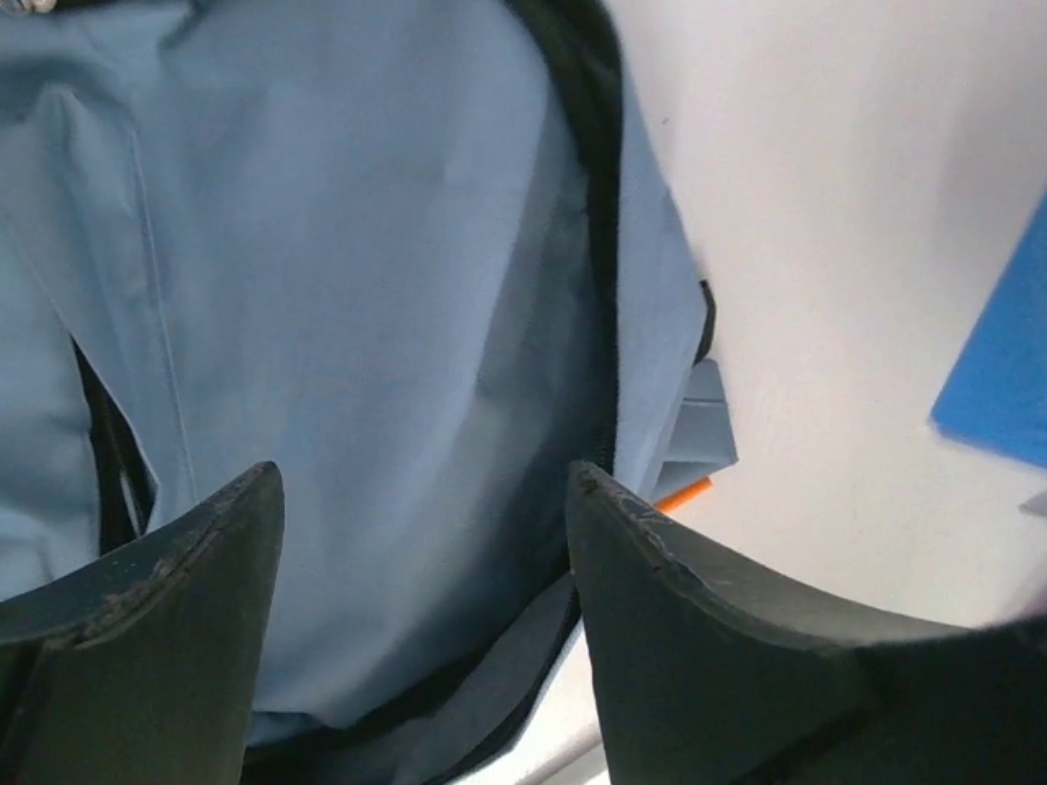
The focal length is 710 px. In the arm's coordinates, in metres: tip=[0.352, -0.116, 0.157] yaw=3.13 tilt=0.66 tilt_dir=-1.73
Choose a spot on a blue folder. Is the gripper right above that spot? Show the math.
Blue folder: at (1031, 393)
Going straight down, the gripper lands at: (391, 376)
Offset right in the image ~ 0.303 m
Offset up in the image ~ -0.024 m
Image right, in the arm's axes = (cos(yaw), sin(yaw)) = (cos(3.13), sin(3.13)) = (-1.000, 0.012)
Image up, in the arm's axes = (-sin(yaw), cos(yaw)) = (-0.012, -1.000)
Move = offset right * image right + offset up * image up = 0.303 * (-1.000, 0.012) + (-0.024) * (-0.012, -1.000) = (-0.303, 0.028) m
Target = tip + move = (0.352, -0.116) + (-0.303, 0.028) = (0.049, -0.088) m
Distance to move = sqrt((-0.303)**2 + 0.028**2) = 0.304 m
Lined up (within 0.02 m)? 0.304 >= 0.02, so no
